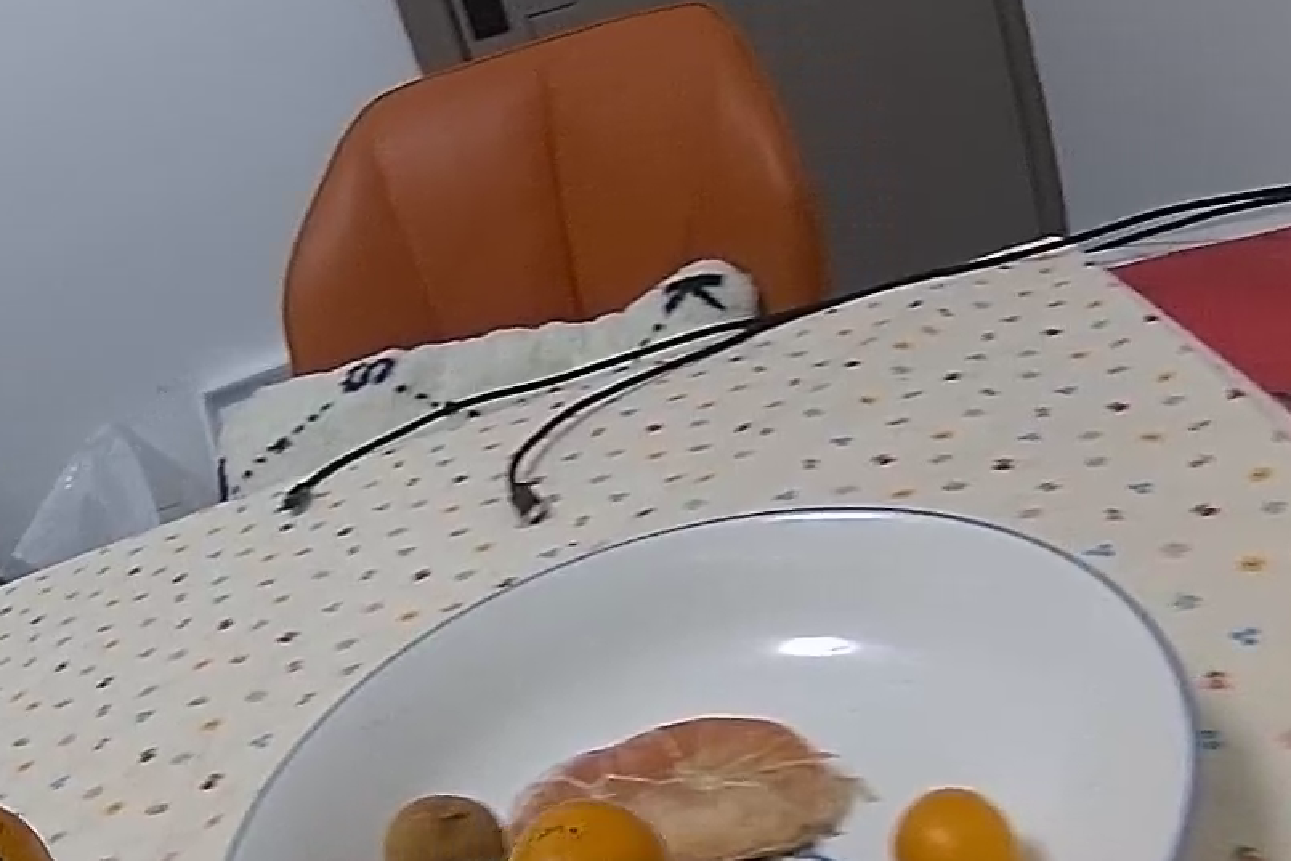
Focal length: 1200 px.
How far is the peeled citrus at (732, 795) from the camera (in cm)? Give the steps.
Actual size ≈ 7.7 cm
Endpoints: (522, 795), (860, 795)
Size in pixels = 860 - 522 = 338 px
Depth = focal length × actual size / size in pixels = 1200 × 7.7 / 338 = 27.3 cm
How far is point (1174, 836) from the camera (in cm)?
18.1
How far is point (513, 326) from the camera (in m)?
1.003
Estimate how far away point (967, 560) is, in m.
0.284
